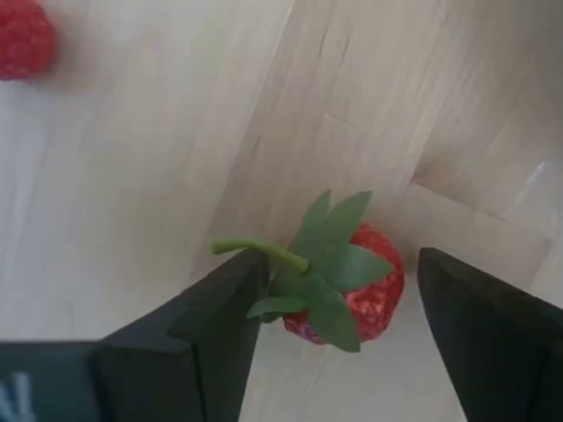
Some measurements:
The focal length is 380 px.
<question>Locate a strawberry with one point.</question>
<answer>(x=344, y=287)</answer>
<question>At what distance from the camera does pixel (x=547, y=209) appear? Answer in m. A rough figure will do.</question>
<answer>roughly 0.11 meters</answer>
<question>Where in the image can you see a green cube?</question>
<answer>not in this picture</answer>
